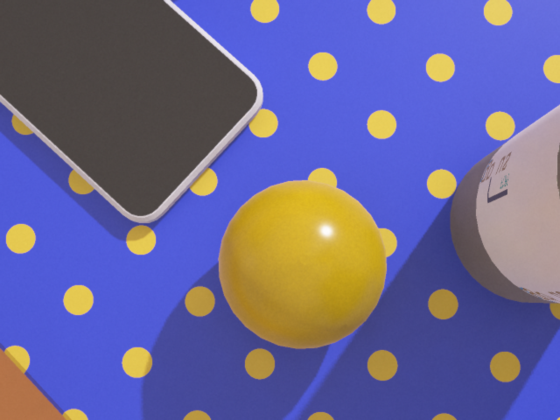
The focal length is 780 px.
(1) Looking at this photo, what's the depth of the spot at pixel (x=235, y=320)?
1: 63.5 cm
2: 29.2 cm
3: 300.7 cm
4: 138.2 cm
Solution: 2: 29.2 cm
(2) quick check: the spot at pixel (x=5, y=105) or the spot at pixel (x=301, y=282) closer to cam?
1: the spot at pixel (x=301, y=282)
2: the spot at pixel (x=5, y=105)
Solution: 1: the spot at pixel (x=301, y=282)
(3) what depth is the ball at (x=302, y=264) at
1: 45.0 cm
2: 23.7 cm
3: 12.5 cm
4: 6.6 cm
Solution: 2: 23.7 cm
